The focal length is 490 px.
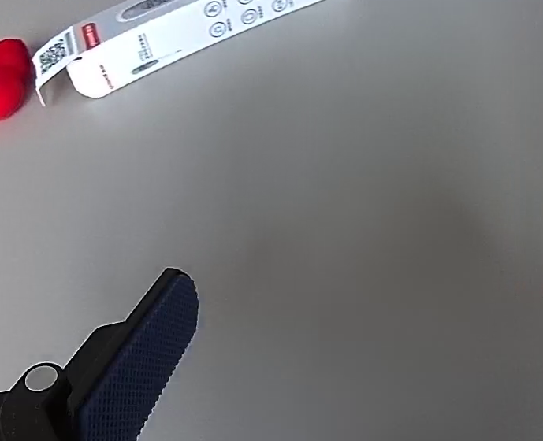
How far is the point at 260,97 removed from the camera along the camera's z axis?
201mm

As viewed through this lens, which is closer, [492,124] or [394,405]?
[394,405]

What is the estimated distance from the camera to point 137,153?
19.5 centimetres

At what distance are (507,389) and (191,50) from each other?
19.3 cm

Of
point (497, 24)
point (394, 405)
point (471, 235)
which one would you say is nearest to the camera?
point (394, 405)

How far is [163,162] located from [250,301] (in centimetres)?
6.9

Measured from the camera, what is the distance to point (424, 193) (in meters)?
0.167

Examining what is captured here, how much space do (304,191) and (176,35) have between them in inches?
3.92

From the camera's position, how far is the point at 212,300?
0.159 meters

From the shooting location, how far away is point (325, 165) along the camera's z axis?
17.9 centimetres

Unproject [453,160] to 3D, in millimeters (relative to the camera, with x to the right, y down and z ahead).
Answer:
(68, -22, 171)

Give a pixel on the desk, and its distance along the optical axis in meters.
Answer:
[395,137], 0.181 meters

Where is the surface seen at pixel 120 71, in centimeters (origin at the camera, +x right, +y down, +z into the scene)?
(-7.3, -6.5, 21.0)

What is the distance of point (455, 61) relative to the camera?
0.197 metres

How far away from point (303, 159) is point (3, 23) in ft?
0.787

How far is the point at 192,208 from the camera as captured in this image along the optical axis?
0.584 ft

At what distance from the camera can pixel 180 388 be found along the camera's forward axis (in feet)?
0.478
